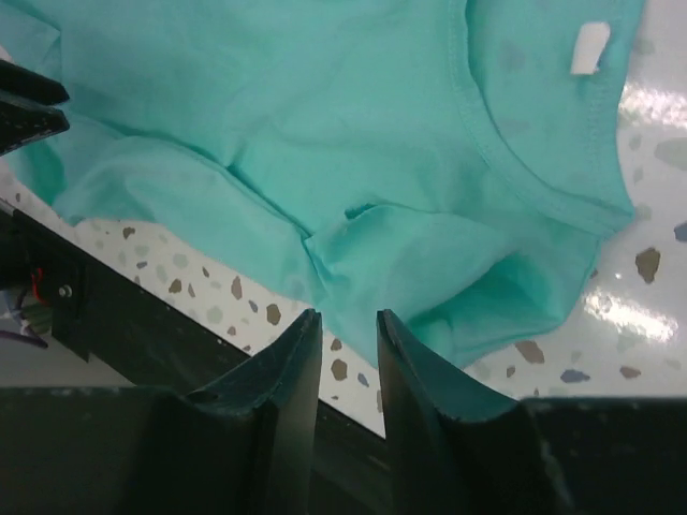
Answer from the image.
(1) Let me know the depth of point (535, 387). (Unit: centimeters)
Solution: approximately 27 cm
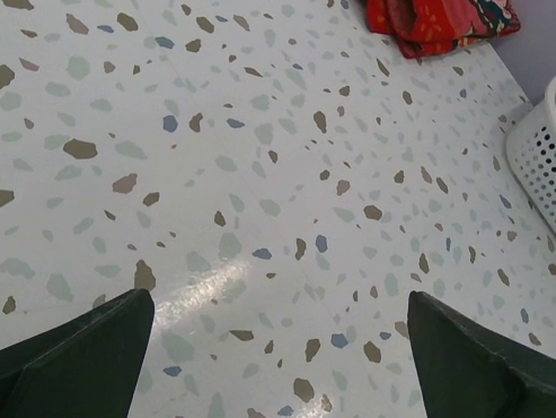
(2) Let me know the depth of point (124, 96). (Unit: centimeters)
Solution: approximately 35 cm
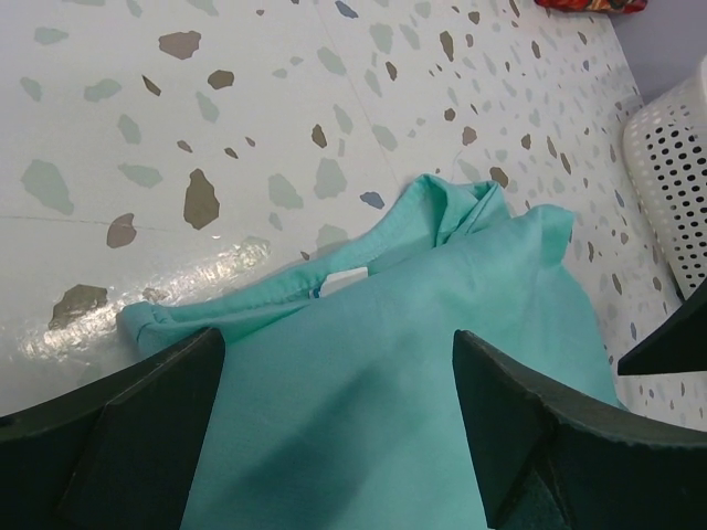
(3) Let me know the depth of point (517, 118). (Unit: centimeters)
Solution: approximately 35 cm
